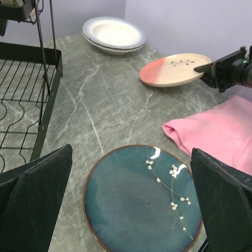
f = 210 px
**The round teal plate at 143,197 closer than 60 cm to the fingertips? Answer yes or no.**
Yes.

